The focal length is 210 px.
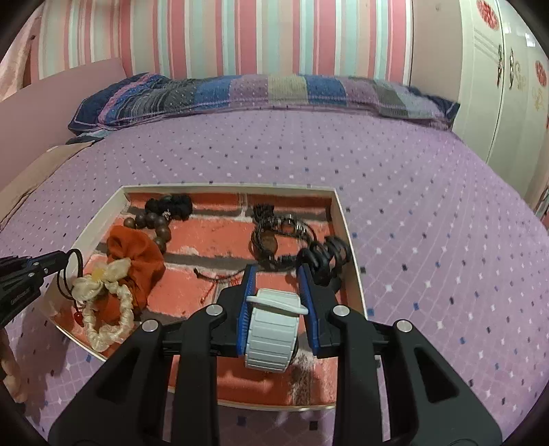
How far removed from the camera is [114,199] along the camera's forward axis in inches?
10.31

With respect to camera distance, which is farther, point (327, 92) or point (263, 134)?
point (327, 92)

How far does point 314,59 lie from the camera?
111.5cm

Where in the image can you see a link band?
(271, 329)

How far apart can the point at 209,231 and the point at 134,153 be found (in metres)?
0.450

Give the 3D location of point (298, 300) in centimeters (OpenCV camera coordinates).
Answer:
(1.1, 3.6, 8.9)

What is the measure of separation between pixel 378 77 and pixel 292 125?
1.119m

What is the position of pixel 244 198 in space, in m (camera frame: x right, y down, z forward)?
(-0.040, -0.026, 0.280)

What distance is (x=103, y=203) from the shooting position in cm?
30.8

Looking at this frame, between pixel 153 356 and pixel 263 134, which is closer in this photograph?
pixel 153 356

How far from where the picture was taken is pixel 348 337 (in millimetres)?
61

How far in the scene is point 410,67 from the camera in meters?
0.994

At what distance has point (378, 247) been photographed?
0.228 m

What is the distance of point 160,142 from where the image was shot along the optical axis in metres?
0.534

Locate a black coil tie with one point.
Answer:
(326,255)

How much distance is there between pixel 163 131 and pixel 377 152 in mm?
686

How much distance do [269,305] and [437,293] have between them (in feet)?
0.671

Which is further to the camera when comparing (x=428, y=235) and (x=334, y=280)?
(x=428, y=235)

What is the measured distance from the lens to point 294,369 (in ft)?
0.438
